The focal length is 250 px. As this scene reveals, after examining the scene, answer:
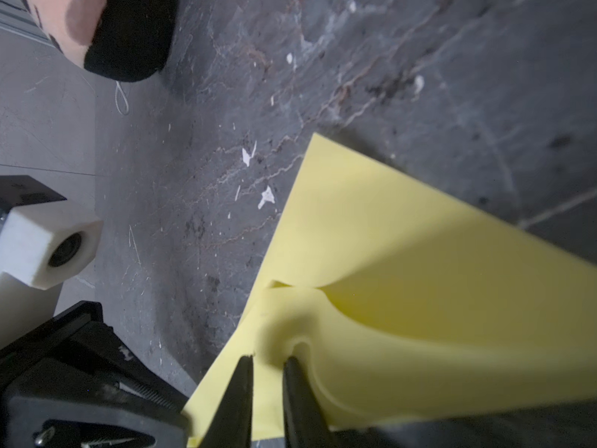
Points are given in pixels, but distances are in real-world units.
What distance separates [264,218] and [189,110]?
0.10 metres

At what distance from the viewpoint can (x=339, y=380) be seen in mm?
80

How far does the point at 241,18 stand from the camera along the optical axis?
4.79 inches

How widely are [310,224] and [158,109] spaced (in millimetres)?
196

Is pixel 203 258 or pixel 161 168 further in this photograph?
pixel 161 168

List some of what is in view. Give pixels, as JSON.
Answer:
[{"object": "paper", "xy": [409, 271]}]

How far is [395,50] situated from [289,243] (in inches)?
2.53

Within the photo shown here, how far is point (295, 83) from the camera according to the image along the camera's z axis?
0.10 meters

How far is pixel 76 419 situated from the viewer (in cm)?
10.2

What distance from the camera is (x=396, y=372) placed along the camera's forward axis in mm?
69

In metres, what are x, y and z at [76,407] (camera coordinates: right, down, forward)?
(-0.100, 0.077, 0.101)

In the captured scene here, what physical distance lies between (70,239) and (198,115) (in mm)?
96

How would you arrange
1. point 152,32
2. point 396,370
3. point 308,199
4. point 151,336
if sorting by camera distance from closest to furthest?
point 396,370
point 308,199
point 152,32
point 151,336

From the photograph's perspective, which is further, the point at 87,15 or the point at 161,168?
the point at 161,168

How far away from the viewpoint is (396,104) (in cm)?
7.2

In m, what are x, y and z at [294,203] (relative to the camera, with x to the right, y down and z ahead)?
(-0.002, -0.007, 0.096)

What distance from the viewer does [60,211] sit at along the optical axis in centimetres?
10.3

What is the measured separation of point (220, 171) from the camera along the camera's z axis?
136 mm
